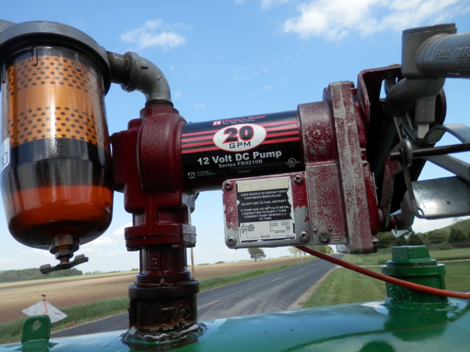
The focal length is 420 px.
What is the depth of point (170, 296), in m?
0.49
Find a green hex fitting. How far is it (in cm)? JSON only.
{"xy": [415, 273], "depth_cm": 57.0}
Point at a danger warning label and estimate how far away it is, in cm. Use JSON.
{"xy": [265, 210], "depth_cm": 48.1}
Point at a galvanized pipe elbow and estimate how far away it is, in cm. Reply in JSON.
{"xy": [139, 76], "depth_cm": 57.3}
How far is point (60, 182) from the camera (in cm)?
45.9
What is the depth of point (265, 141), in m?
0.50
